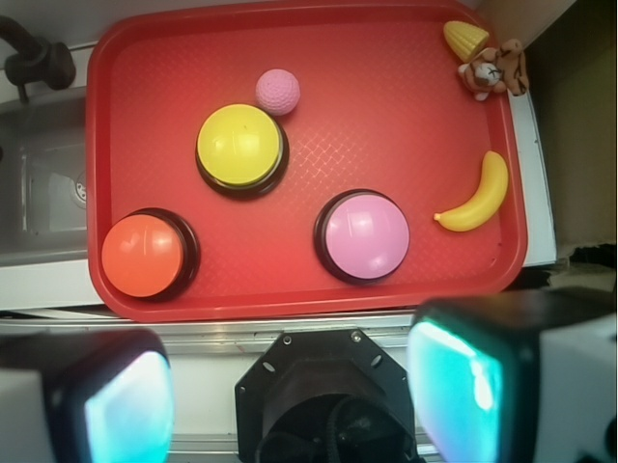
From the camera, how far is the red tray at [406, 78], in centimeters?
31.3 cm

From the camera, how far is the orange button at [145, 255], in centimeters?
27.5 cm

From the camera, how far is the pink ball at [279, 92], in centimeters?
27.9 cm

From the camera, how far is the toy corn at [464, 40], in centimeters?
29.2 cm

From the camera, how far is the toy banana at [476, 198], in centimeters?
28.7 cm

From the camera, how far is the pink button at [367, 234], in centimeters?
27.2 cm

